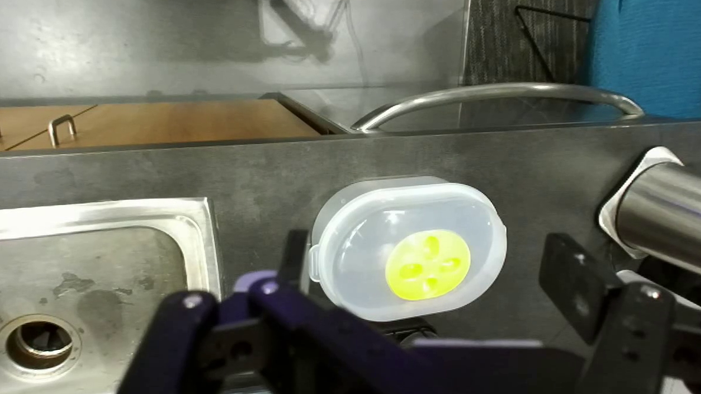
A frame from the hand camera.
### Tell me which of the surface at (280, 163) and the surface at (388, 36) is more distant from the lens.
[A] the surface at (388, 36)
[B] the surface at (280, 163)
[A] the surface at (388, 36)

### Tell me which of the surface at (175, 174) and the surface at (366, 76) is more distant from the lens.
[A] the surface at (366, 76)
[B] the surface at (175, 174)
[A] the surface at (366, 76)

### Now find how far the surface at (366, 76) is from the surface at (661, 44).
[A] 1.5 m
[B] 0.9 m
[B] 0.9 m

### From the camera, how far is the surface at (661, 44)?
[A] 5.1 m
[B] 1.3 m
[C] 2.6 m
[B] 1.3 m

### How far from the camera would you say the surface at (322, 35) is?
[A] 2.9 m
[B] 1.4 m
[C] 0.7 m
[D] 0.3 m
[B] 1.4 m

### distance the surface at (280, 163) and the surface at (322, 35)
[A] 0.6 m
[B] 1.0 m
[B] 1.0 m

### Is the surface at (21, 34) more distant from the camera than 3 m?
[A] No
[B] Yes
[A] No

